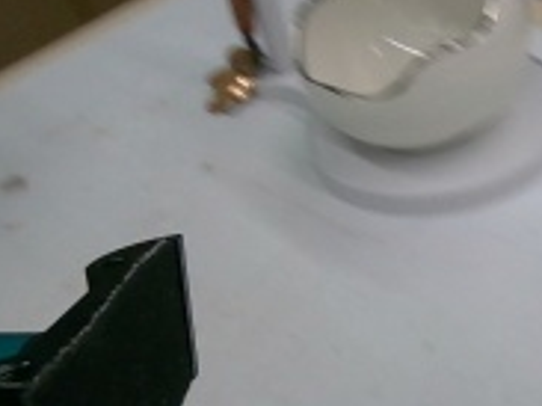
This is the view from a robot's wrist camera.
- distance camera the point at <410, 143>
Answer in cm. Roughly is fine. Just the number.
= 35
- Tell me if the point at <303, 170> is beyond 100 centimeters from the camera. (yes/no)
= no
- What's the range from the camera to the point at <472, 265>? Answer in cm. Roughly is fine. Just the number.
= 31
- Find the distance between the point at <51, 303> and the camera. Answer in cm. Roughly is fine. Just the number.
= 39
